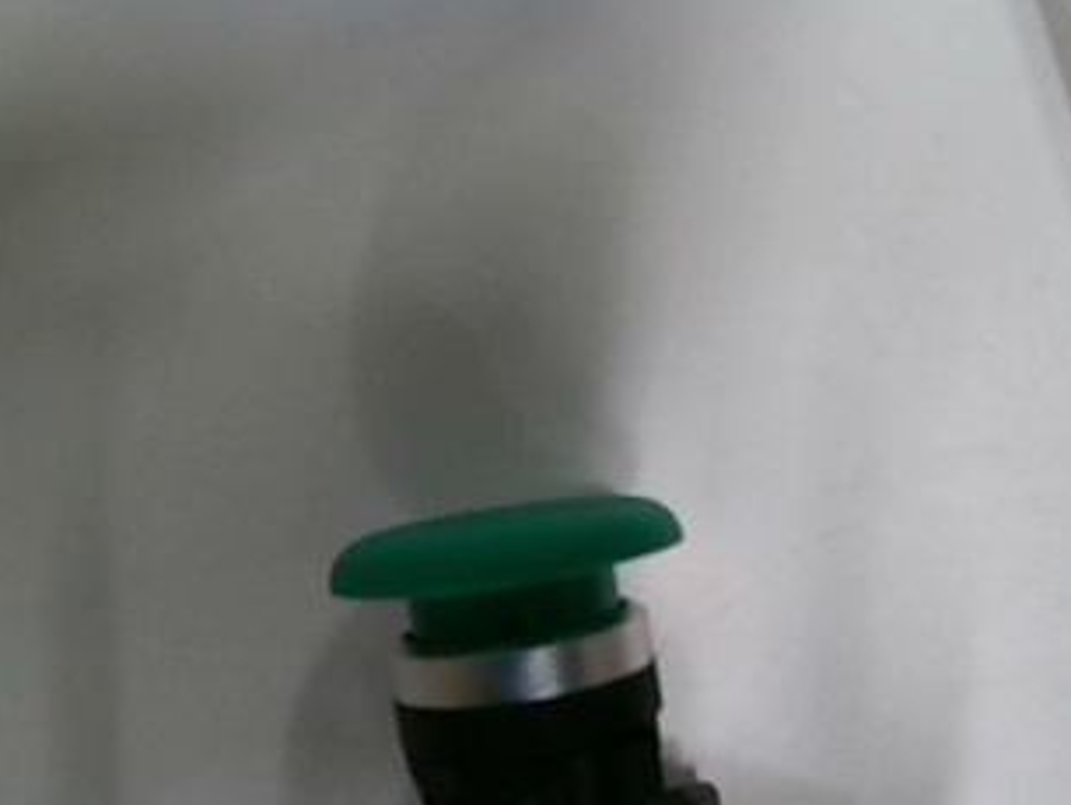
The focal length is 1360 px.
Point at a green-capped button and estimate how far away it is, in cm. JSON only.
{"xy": [491, 579], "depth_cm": 14.4}
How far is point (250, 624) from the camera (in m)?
0.17
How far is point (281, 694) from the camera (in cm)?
17.0
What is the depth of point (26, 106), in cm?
16.6
